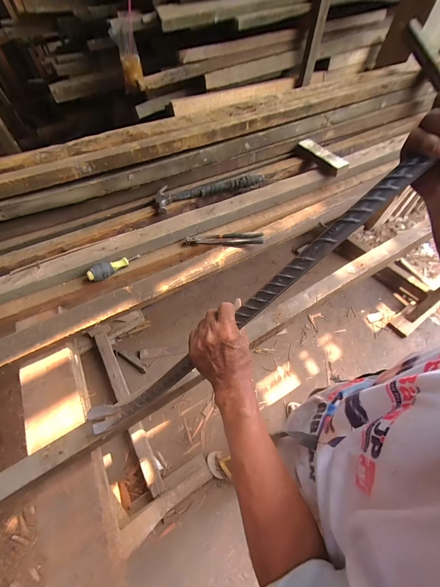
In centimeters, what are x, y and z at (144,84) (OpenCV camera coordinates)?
(-29.3, -80.7, 95.6)

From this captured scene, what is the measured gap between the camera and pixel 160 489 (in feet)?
3.222

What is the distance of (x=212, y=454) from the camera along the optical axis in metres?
1.087

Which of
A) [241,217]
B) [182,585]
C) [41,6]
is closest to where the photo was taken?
[241,217]

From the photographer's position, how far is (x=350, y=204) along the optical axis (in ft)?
2.481

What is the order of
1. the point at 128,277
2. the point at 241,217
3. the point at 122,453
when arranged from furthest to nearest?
the point at 122,453
the point at 241,217
the point at 128,277

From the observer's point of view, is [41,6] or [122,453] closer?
[122,453]

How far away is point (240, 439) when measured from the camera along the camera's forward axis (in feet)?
1.041

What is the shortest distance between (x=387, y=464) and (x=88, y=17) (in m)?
1.753

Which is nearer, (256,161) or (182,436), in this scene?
(256,161)

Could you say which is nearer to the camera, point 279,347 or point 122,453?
point 122,453

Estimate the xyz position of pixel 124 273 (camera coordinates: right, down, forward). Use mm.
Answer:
(-256, -55, 661)

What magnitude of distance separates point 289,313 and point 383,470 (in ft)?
1.254

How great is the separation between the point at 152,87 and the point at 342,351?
58.21 inches

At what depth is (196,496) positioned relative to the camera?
1022 millimetres

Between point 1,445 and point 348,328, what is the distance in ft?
5.695

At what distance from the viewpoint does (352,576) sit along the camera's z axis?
156 millimetres

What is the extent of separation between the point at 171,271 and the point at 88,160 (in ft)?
1.162

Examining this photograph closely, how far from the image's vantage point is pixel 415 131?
258mm

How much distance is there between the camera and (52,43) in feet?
5.821

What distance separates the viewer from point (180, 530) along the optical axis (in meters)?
0.953

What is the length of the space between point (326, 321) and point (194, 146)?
3.637 ft

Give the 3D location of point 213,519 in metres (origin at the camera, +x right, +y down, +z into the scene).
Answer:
(-0.025, 0.906, 0.992)
